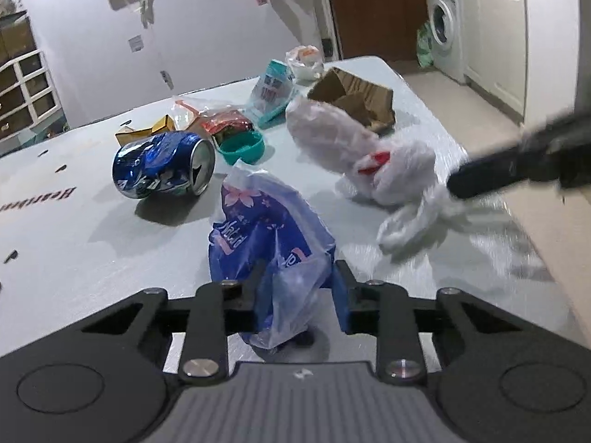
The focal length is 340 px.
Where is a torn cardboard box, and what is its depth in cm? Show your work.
Pixel: (358, 95)
Opposite edges: (320, 78), (394, 116)
Size in the image = √((394 - 320)² + (116 - 78)²) = 83 px
Real size ≈ 9.5 cm
Distance = focal length × real size / size in the image = 340 × 9.5 / 83 = 38.9 cm
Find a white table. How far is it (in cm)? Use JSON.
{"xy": [72, 244], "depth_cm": 30.8}
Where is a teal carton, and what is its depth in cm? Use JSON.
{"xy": [275, 84], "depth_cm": 44.8}
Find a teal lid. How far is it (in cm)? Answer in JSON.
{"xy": [240, 146], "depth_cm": 38.9}
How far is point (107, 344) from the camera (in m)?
0.062
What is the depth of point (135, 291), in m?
0.236
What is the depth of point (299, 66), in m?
0.548
